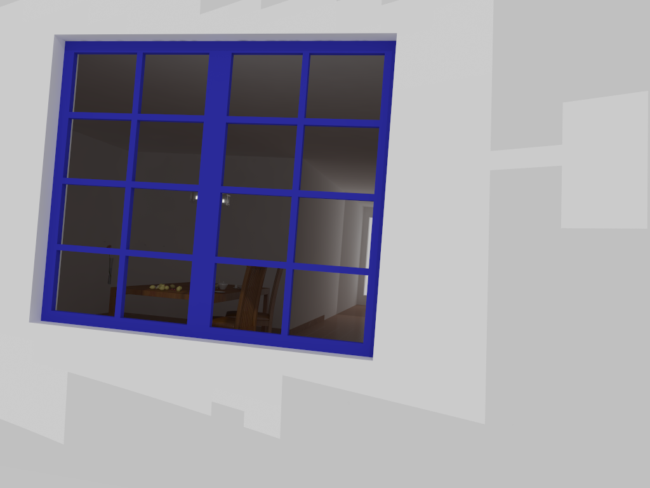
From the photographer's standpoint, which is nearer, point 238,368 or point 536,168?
point 536,168

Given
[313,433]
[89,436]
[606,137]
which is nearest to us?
[606,137]

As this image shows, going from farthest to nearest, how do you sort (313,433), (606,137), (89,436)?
(89,436) > (313,433) > (606,137)

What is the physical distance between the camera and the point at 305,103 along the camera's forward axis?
8.61 ft

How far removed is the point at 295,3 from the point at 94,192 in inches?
234

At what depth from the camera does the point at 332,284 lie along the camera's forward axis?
1081 centimetres

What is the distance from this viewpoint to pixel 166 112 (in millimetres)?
5771

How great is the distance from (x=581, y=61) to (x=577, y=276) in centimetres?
88

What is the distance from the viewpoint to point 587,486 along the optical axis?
2244 mm

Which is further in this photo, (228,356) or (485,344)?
(228,356)

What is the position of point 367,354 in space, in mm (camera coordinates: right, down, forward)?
(192, 496, 2519)

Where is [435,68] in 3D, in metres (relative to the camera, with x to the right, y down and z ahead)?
(0.47, -0.76, 2.42)

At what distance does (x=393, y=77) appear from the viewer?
2.46m

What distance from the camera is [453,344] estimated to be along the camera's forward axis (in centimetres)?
237

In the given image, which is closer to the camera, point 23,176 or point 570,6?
point 570,6

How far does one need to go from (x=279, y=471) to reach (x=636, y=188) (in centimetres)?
191

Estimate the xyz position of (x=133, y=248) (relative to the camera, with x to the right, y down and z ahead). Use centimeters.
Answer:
(-284, 6, 837)

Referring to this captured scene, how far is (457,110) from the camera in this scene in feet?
7.87

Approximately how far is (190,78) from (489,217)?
308cm

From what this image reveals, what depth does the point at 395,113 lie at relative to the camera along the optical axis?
8.04 feet

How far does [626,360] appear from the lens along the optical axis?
223 cm

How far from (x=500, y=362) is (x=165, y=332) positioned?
1.54 metres

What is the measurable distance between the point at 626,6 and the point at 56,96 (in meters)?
2.65
